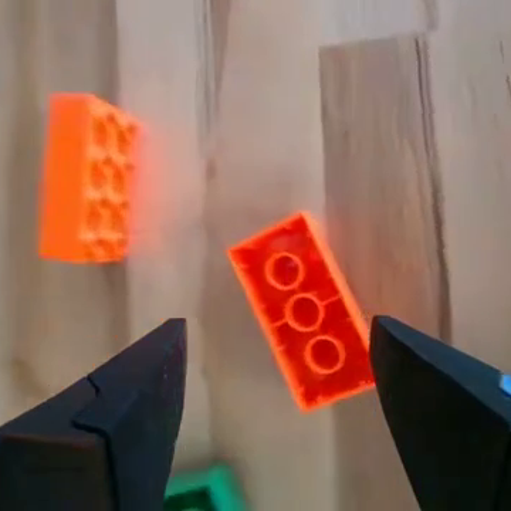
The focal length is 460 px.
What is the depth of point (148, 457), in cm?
7.6
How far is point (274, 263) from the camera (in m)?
0.161
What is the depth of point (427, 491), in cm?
8.1
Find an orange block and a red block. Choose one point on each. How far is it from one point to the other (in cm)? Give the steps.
Orange block: at (85, 176), depth ≈ 17.1 cm
Red block: at (305, 311), depth ≈ 15.9 cm
Difference in the image plane ≈ 9.4 cm
Depth difference = 17.1 - 15.9 = 1.2 cm
Total distance = √(difference in the image plane² + depth difference²) = √(9.4² + 1.2²) = 9.5 cm
